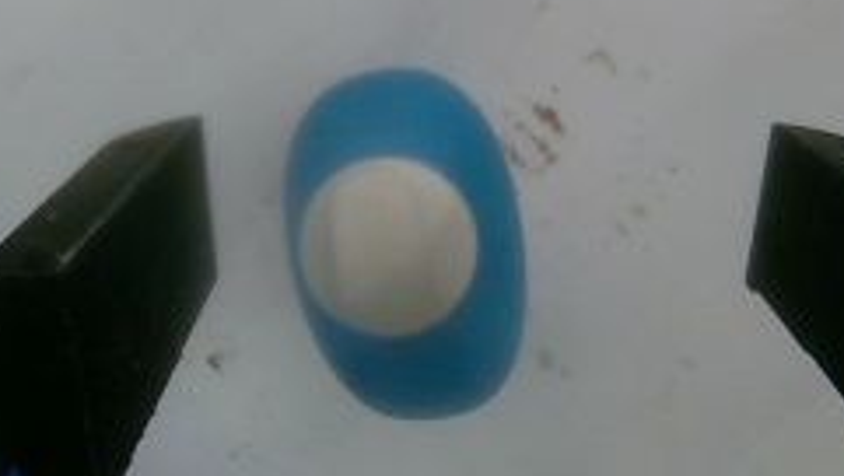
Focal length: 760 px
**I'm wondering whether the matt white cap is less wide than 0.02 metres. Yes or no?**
no

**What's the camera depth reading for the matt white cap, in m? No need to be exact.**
0.13 metres

